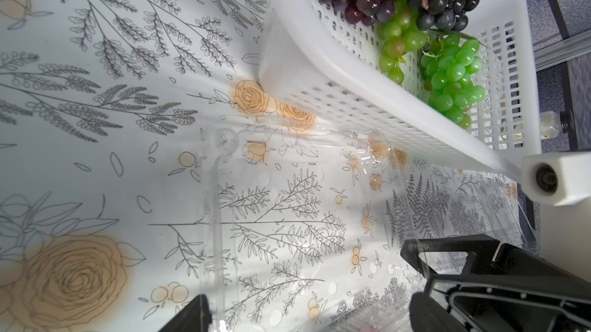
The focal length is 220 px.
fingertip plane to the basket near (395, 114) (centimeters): 4.5
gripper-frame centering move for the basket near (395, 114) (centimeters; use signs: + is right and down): [4.2, -6.4]
